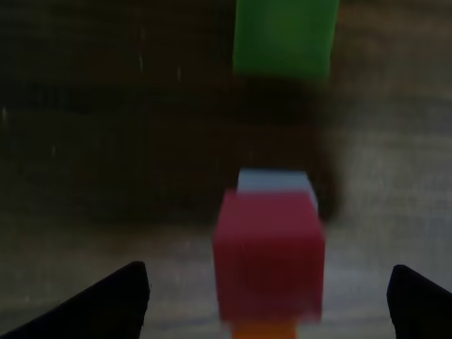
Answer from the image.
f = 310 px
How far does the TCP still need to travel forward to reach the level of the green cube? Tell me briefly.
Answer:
The green cube: 19 mm.
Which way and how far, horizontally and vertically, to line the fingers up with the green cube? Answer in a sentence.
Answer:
The offset is 4 mm to the right and 73 mm up.
